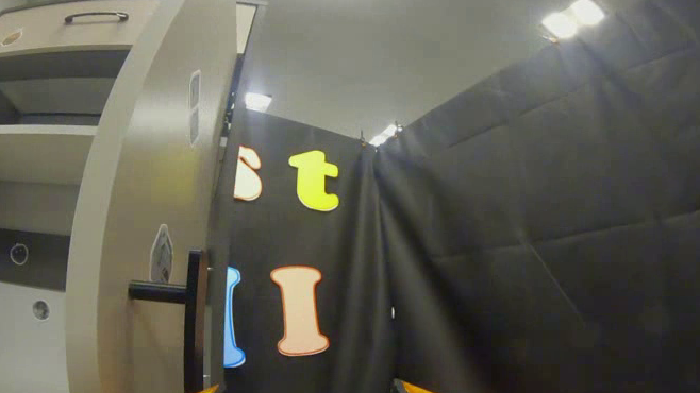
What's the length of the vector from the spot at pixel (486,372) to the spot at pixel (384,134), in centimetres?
119.9 centimetres
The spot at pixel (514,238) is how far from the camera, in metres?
0.767 metres
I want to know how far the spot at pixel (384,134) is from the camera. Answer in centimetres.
156.7 centimetres
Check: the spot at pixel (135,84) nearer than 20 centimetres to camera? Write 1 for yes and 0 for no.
1
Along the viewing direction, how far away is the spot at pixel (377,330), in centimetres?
100.5 centimetres
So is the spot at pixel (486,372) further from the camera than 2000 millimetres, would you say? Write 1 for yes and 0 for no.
0
